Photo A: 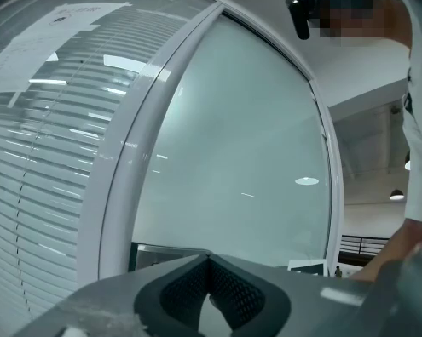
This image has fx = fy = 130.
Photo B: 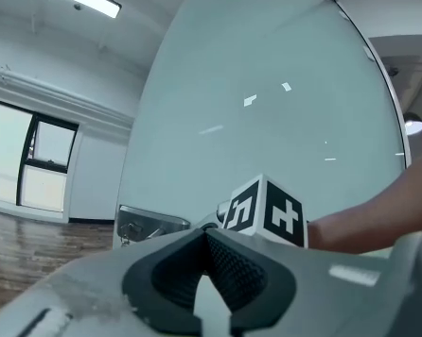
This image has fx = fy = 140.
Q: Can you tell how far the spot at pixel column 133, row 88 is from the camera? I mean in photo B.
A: 2179 millimetres.
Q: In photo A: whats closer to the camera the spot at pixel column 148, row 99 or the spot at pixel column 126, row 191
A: The spot at pixel column 126, row 191.
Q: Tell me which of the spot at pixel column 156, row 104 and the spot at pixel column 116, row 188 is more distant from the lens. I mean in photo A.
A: The spot at pixel column 156, row 104.
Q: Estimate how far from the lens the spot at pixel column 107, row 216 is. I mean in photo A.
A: 123 millimetres.
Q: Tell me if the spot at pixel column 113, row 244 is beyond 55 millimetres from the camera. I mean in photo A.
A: Yes.
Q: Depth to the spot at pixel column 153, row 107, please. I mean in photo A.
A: 187 millimetres.
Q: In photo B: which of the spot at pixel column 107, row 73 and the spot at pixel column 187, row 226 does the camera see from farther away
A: The spot at pixel column 107, row 73.
